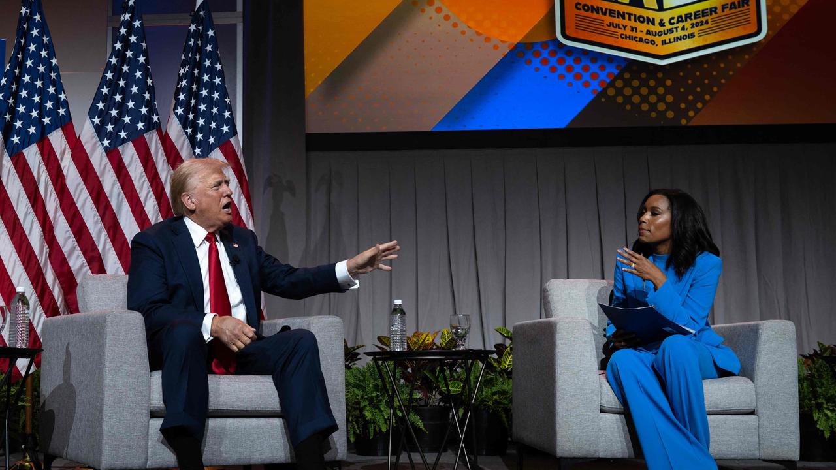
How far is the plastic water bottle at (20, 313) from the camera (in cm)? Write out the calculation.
Endpoints: (22, 287), (17, 348)
Real size ≈ 27.5 cm
Size in the image = √((22 - 17)² + (348 - 287)²) = 61 px
Focal length ≈ 750 px
Distance from the camera = focal length · real size / size in the image = 750 · 27.5 / 61 = 338.1 cm
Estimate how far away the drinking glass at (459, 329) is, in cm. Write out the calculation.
Endpoints: (460, 313), (460, 349)
Real size ≈ 14.6 cm
Size in the image = 349 - 313 = 36 px
Distance from the camera = focal length · real size / size in the image = 750 · 14.6 / 36 = 304.2 cm
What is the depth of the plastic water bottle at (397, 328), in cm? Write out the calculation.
Endpoints: (398, 299), (398, 351)
Real size ≈ 22.8 cm
Size in the image = 351 - 299 = 52 px
Distance from the camera = focal length · real size / size in the image = 750 · 22.8 / 52 = 328.8 cm
